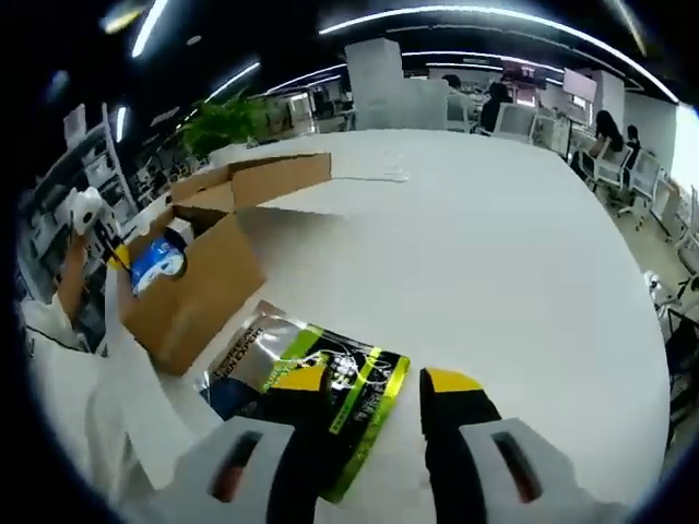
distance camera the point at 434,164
~0.497 metres.
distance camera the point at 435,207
~0.338 metres.
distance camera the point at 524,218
~0.298 metres.
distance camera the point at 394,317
~0.201 metres.
